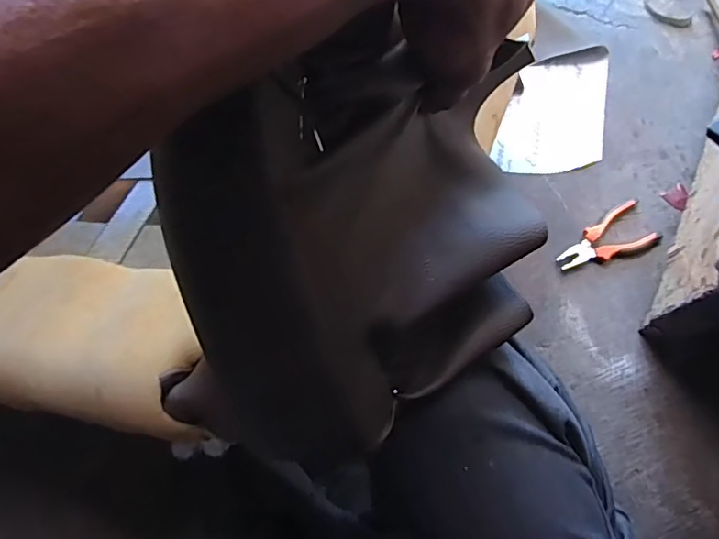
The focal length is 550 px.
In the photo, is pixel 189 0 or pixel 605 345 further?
pixel 605 345

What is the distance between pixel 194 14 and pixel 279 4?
25 millimetres

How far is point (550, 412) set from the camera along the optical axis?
0.37 meters

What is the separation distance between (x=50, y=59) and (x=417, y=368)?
0.27m

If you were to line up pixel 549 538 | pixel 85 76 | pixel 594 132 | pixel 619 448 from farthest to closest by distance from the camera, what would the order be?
1. pixel 594 132
2. pixel 619 448
3. pixel 549 538
4. pixel 85 76

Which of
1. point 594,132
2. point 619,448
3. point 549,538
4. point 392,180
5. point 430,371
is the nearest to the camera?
point 392,180

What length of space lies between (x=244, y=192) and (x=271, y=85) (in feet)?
0.14

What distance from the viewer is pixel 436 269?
0.29 metres

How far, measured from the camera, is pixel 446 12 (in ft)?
0.67

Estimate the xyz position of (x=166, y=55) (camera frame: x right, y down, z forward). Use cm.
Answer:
(-4.3, -4.8, 12.3)

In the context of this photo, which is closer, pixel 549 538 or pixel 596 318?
pixel 549 538

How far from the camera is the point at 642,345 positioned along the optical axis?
29.93 inches

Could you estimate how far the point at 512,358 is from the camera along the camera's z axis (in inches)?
14.42

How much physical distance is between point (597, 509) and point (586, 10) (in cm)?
81.4

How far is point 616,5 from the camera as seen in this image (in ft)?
2.88

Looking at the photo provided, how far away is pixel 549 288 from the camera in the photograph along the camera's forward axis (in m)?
0.79

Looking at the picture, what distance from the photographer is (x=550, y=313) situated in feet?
2.56

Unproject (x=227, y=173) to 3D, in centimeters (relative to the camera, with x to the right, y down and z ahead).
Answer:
(-4.8, -3.7, 20.7)

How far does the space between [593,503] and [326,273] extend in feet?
0.99

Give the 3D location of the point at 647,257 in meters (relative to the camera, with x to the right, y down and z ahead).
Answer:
(0.430, -0.020, 0.779)

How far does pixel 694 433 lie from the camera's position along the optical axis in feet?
2.37

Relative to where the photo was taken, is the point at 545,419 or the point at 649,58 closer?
the point at 545,419

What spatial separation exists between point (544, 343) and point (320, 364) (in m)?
0.59
